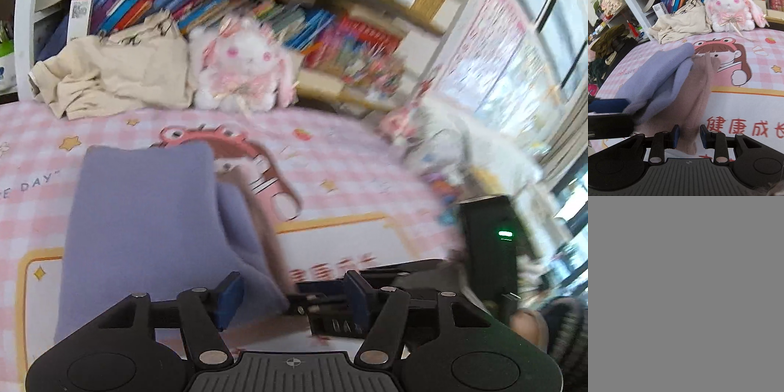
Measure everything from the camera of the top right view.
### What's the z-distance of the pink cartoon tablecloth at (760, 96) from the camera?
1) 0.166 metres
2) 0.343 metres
1

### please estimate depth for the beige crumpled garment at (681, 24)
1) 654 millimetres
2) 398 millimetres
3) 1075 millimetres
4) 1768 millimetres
2

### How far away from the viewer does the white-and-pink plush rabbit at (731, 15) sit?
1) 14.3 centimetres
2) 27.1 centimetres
2

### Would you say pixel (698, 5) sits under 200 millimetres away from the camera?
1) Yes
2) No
2

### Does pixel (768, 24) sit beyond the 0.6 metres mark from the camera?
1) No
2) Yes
1

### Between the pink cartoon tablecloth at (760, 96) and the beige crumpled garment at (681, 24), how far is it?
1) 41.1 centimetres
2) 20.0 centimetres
1

